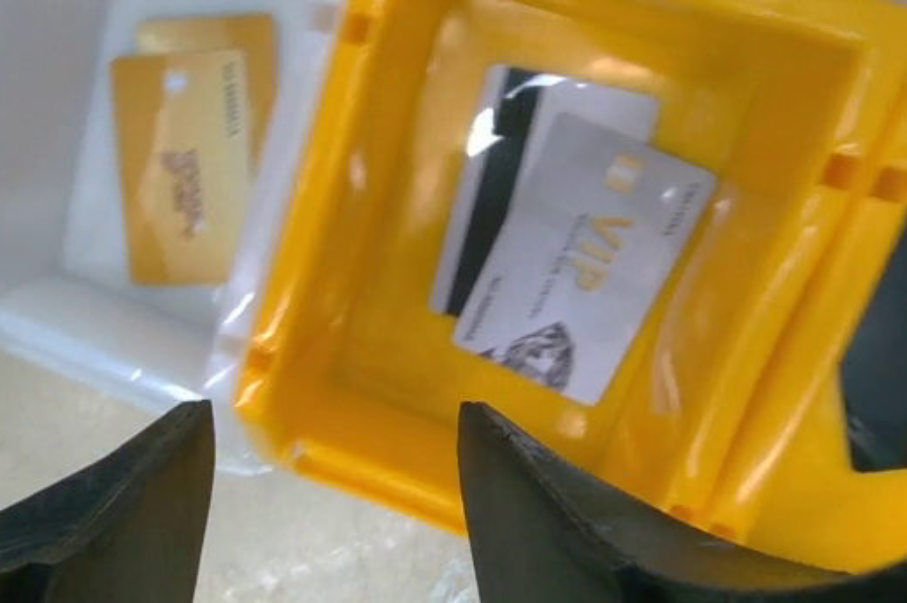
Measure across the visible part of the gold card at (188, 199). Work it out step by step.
True size ~ 8.4 cm
Edge pixels: (178, 53), (194, 282)
Size in pixels = sqrt((194 - 178)**2 + (282 - 53)**2) = 230 px
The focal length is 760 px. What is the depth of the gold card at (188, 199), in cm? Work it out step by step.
Distance from the camera = focal length * true size / size in pixels = 760 * 8.4 / 230 = 27.8 cm
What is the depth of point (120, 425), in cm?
31.8
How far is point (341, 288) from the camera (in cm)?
24.3
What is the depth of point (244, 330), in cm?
20.7
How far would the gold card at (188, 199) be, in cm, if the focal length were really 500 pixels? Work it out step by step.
Distance from the camera = focal length * true size / size in pixels = 500 * 8.4 / 230 = 18.3 cm
